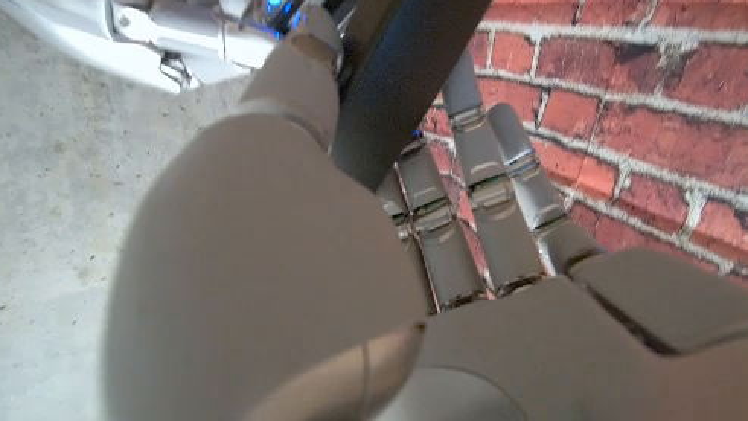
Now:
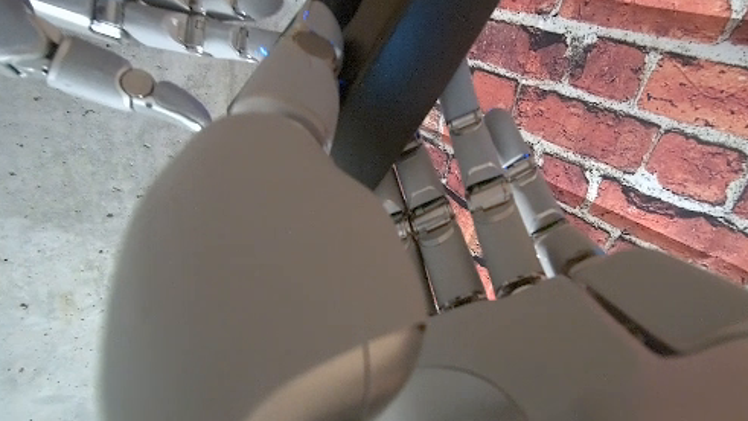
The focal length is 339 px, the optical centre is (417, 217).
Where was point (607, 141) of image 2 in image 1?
[713, 156]
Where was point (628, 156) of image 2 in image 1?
[742, 173]
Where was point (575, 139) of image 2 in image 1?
[670, 156]
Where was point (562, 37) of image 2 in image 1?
[655, 46]
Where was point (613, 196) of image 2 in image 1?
[722, 220]
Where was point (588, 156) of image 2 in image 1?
[688, 174]
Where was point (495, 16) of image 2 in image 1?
[575, 33]
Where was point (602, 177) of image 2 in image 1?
[707, 199]
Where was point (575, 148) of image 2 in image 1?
[670, 166]
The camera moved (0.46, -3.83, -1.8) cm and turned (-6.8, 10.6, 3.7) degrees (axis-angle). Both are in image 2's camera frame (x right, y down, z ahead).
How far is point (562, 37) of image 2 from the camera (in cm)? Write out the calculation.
Match in image 1: (655, 46)
Lens distortion: small, but non-square pixels can throw off triangulation
Depth: about 45.3 cm
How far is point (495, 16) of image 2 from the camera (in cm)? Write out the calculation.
Match in image 1: (575, 33)
Lens distortion: small, but non-square pixels can throw off triangulation
Depth: about 50.8 cm
